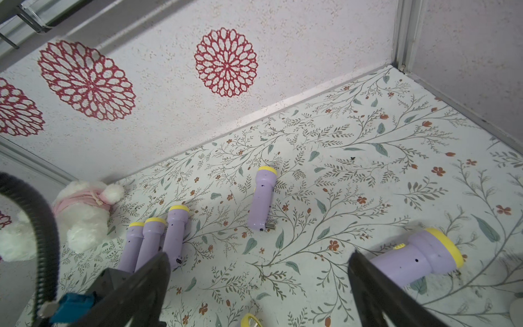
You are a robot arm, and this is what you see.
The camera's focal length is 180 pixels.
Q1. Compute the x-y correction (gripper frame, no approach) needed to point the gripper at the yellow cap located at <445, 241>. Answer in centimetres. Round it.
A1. In the tool frame, pointing the fingers straight at the yellow cap located at <445, 241> calls for a shift of 22 centimetres right and 9 centimetres down.

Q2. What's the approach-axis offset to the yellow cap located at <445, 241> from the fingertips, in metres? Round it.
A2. Close to 0.09 metres.

